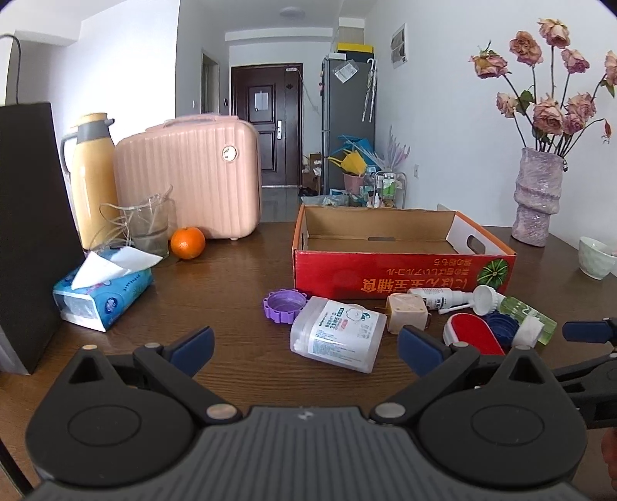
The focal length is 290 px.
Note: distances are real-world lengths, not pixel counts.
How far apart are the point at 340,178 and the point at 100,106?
281.0cm

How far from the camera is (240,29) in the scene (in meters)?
3.379

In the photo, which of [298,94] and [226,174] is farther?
[298,94]

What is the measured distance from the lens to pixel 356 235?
0.587 m

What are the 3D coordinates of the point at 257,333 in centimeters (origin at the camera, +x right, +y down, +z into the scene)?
(-5.8, 9.0, 32.5)

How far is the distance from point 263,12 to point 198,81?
139.0 centimetres

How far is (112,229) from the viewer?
21.37 inches

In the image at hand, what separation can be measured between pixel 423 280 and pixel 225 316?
10.51 inches

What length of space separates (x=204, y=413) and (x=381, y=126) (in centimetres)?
304.0

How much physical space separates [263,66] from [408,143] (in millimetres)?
3404

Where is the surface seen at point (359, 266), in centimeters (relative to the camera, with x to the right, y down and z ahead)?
(6.7, 1.2, 36.2)

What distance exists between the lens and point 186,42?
7.290 feet

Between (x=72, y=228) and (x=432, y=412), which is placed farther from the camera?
(x=72, y=228)

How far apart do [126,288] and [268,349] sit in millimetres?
220

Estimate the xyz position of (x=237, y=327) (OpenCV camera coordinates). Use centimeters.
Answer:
(-8.3, 8.5, 33.4)

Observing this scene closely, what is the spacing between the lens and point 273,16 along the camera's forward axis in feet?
9.765

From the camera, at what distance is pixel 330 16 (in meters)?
2.973

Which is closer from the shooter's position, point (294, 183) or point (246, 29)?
point (246, 29)

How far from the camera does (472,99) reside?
3.579 feet

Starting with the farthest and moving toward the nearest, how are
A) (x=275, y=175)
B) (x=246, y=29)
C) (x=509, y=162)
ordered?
(x=275, y=175) > (x=246, y=29) > (x=509, y=162)

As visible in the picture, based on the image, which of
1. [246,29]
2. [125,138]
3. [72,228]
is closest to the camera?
[72,228]

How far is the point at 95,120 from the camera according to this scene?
1.529ft

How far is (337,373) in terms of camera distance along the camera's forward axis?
26.8 centimetres
